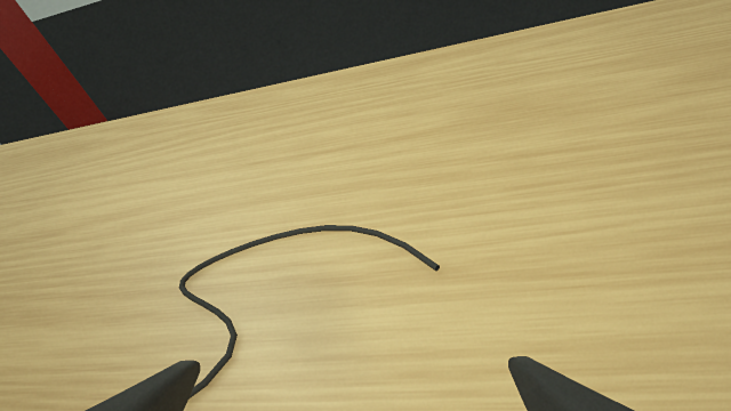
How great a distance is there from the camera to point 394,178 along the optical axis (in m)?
0.314

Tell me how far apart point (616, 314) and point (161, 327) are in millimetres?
228

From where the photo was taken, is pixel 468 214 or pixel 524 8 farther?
pixel 524 8

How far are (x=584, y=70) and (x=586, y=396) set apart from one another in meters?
0.280

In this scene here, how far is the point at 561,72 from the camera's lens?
34.1cm

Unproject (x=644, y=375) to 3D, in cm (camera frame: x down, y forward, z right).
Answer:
(6.3, 18.9, 10.3)

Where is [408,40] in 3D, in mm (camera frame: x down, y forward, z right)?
(-768, 2381, 199)

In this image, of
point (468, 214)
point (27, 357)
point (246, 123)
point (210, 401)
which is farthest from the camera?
point (246, 123)

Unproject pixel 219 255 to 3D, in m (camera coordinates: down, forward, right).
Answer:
(0.030, 0.306, -0.087)

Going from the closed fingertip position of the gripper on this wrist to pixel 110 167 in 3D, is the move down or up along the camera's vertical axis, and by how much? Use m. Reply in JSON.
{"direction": "up", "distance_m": 0.077}

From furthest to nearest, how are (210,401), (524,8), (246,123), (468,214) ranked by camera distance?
1. (524,8)
2. (246,123)
3. (468,214)
4. (210,401)

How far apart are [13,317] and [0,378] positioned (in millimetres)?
49

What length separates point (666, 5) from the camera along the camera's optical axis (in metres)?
0.361

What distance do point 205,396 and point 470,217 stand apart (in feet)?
0.520

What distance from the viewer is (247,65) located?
108.02 inches

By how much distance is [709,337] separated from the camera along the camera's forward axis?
7.53 inches

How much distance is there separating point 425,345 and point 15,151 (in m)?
0.512

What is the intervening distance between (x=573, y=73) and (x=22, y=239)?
0.424 meters

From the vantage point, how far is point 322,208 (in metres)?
0.314

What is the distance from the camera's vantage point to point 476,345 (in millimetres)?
217

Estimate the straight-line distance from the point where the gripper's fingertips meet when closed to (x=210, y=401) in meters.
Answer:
0.127

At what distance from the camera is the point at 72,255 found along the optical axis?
361mm

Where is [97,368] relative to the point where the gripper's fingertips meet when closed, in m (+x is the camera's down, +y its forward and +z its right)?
(0.043, 0.133, -0.141)

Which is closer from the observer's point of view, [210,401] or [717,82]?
[210,401]

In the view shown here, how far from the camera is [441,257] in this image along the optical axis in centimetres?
25.8

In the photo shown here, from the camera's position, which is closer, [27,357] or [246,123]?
[27,357]

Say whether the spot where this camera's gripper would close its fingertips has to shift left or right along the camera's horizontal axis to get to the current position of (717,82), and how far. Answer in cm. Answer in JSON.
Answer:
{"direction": "right", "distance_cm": 20.2}
